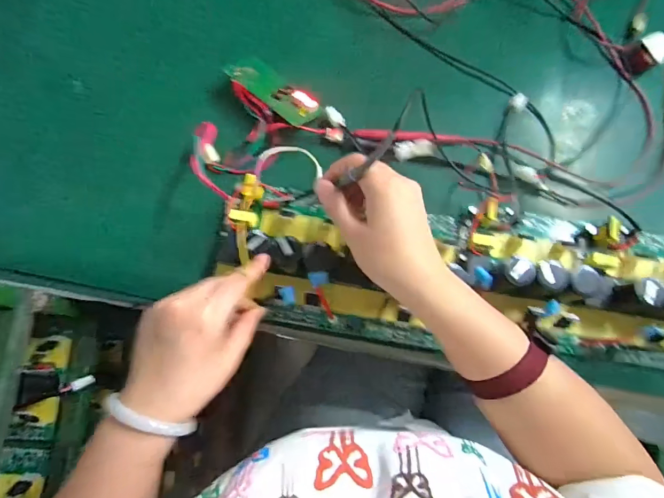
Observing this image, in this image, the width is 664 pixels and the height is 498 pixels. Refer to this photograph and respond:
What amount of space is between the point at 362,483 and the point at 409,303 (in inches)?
5.08

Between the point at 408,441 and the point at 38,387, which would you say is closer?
the point at 408,441

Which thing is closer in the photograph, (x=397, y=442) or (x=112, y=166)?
(x=397, y=442)

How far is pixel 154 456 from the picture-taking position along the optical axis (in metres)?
0.309

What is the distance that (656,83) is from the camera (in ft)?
1.438

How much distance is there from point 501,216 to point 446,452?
0.246 meters

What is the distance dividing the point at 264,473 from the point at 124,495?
10.2 centimetres

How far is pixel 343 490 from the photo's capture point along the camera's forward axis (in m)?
0.282

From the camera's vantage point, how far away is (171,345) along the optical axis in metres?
0.310

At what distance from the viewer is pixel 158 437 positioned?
0.309 m

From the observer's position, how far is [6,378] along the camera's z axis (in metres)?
0.395

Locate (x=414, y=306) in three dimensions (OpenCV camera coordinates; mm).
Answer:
(63, 43, 308)

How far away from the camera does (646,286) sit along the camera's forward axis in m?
0.359

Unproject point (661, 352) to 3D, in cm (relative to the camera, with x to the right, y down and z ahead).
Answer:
(32.1, 10.1, 38.2)

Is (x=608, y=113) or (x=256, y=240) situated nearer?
(x=256, y=240)

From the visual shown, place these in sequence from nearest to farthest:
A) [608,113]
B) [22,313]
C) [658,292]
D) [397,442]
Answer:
[397,442] < [658,292] < [22,313] < [608,113]

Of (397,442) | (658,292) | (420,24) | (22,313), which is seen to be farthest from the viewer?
(420,24)

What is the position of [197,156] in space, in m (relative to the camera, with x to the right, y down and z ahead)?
(-0.127, -0.089, 0.407)

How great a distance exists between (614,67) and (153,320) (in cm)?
54.5

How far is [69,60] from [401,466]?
1.806 feet

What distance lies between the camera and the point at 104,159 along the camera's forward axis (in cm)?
47.7

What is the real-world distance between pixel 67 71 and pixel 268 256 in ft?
1.125

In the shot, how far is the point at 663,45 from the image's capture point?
429mm
